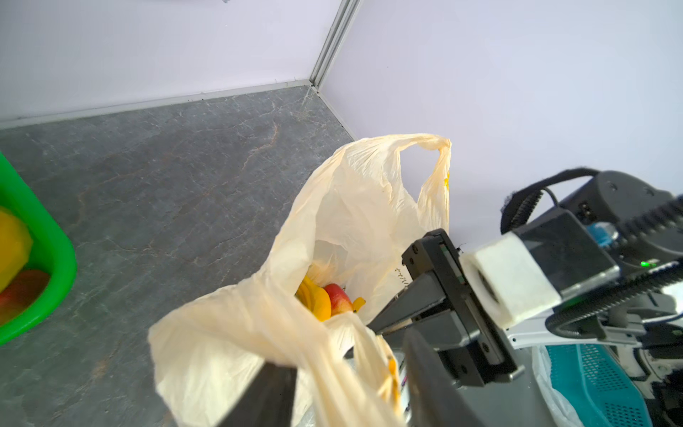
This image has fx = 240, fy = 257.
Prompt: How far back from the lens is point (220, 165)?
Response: 50.1 centimetres

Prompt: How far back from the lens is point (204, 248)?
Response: 41.6 centimetres

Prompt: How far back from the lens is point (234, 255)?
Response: 43.6 centimetres

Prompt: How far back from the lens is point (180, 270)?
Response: 38.5 centimetres

